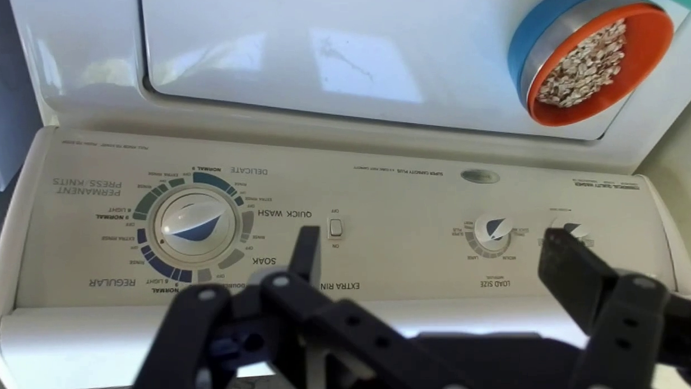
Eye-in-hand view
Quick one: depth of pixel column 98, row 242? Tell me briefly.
32.3 cm or so.
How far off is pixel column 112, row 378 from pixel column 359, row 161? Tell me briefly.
~27.9 cm
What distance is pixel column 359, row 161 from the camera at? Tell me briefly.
About 41.3 cm from the camera.
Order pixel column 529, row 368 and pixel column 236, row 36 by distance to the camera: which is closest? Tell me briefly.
The closer one is pixel column 529, row 368.
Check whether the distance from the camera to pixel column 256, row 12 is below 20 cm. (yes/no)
no
